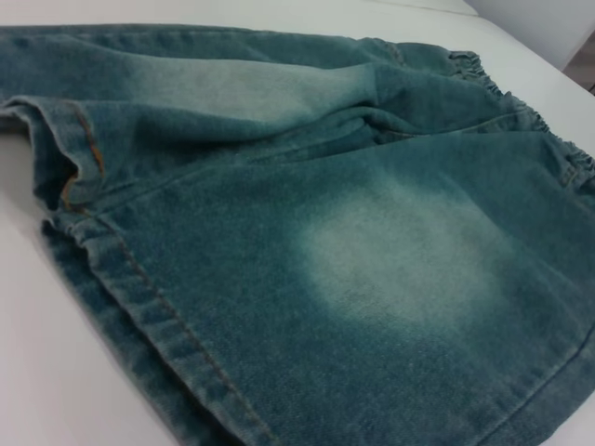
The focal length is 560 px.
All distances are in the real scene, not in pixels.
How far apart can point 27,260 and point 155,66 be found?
0.527 ft

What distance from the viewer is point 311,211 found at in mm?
305

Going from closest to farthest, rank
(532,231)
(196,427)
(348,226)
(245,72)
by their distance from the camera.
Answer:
(196,427) → (348,226) → (245,72) → (532,231)

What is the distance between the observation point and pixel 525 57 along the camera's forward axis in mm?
831

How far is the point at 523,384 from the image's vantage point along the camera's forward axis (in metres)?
0.281

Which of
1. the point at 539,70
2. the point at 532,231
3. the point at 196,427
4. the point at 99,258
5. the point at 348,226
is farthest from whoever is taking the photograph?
the point at 539,70

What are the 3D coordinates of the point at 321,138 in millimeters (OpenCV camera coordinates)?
(19, -55, 354)

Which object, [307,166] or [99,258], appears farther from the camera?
[307,166]

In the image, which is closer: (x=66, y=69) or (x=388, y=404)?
(x=388, y=404)

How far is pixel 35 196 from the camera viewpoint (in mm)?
229

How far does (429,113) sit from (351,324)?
24.4 cm

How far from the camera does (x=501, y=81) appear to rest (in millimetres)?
684

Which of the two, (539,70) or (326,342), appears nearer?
(326,342)

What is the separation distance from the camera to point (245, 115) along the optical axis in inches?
12.91

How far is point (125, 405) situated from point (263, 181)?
141mm

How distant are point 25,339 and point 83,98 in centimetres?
15.6

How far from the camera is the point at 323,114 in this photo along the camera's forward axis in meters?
0.365

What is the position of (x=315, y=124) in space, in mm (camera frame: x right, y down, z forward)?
(15, -64, 357)

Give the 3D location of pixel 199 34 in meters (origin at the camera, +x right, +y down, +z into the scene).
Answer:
(-0.068, -0.142, 0.423)

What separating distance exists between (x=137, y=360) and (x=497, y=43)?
776 mm

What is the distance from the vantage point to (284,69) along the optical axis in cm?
36.8

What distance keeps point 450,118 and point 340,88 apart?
0.125m

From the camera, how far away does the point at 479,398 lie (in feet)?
0.857
